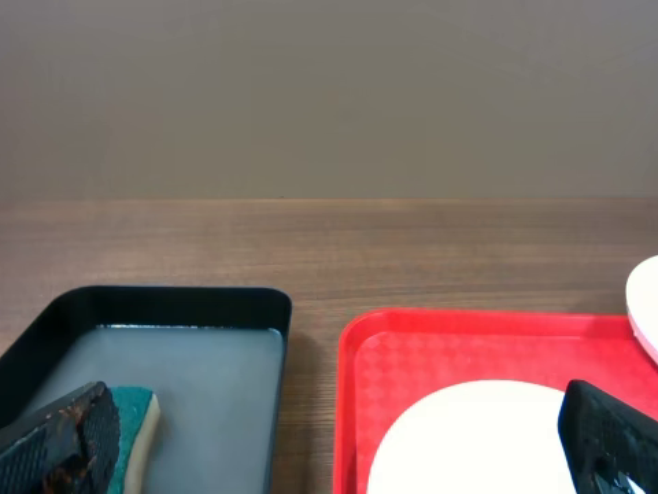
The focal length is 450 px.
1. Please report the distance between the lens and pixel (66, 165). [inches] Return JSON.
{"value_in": 23.2}
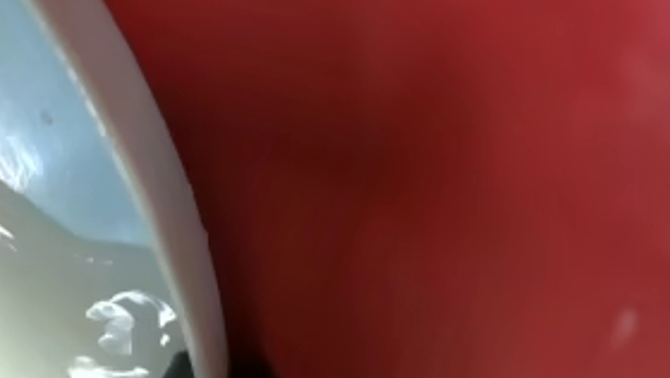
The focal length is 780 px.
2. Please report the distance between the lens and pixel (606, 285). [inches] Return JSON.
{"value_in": 3.2}
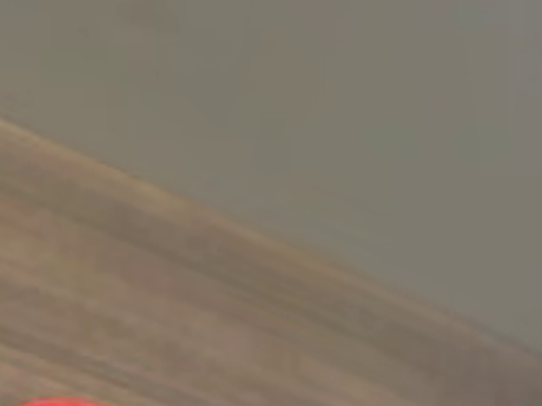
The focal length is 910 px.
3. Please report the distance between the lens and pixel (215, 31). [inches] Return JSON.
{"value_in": 24.0}
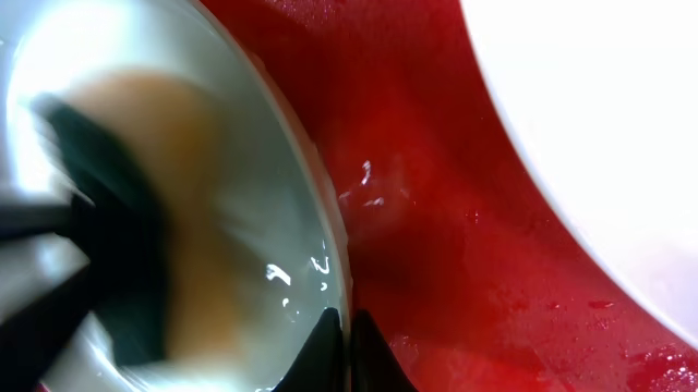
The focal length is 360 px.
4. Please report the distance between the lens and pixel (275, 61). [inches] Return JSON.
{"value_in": 3.7}
